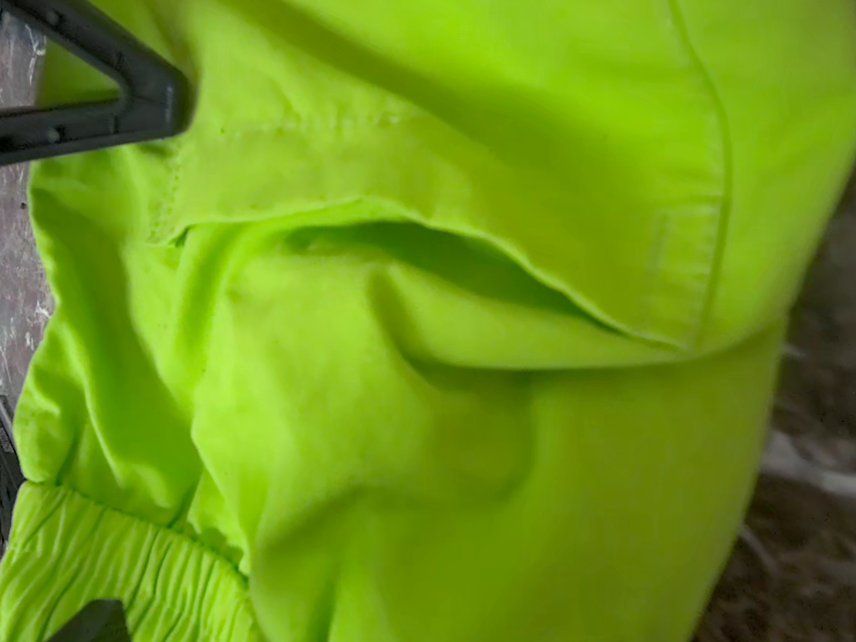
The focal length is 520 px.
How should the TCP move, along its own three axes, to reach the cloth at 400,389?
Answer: right: 7 mm, up: 43 mm and forward: 9 mm
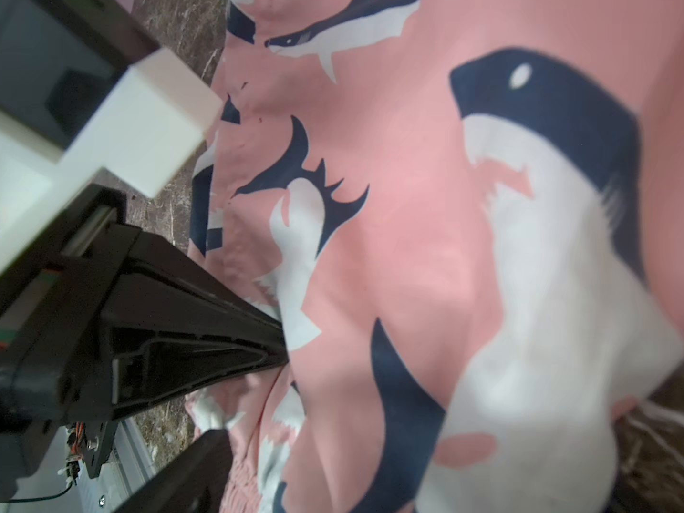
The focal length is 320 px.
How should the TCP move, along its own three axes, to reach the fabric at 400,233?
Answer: right: 6 mm, up: 49 mm and forward: 37 mm
